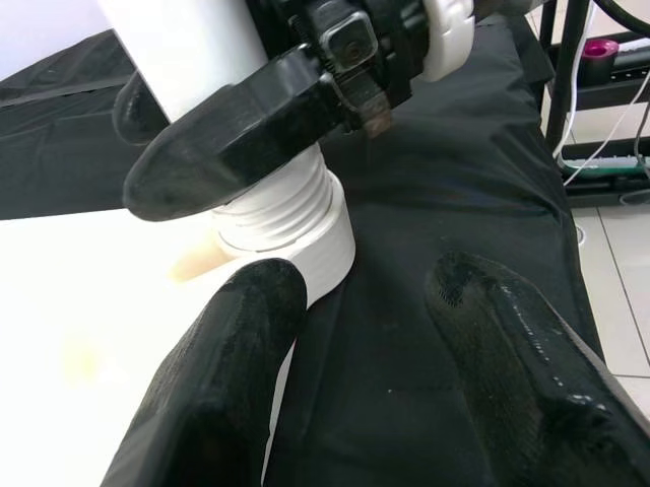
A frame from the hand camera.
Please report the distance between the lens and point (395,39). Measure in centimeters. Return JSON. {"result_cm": 10}
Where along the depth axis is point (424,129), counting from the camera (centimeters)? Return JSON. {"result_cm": 21}
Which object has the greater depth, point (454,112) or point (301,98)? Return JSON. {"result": "point (454,112)"}
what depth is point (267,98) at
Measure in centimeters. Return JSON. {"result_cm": 10}
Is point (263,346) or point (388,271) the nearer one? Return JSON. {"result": "point (263,346)"}
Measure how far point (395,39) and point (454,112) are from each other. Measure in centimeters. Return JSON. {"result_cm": 13}
